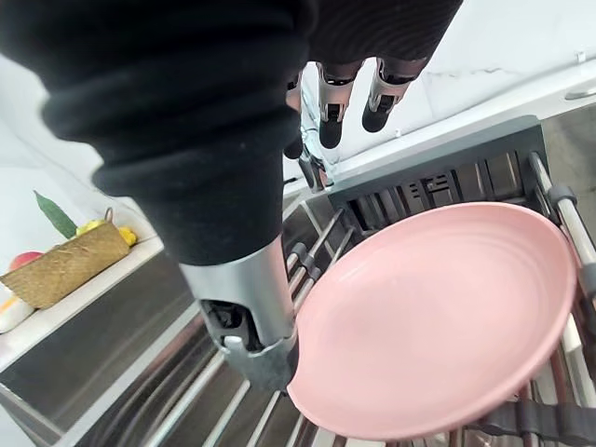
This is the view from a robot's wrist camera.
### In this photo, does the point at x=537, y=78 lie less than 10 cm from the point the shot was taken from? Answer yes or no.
no

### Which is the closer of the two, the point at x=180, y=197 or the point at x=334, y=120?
the point at x=180, y=197

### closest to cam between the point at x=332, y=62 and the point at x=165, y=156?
the point at x=165, y=156

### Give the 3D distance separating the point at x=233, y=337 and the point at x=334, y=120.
around 16.6 cm

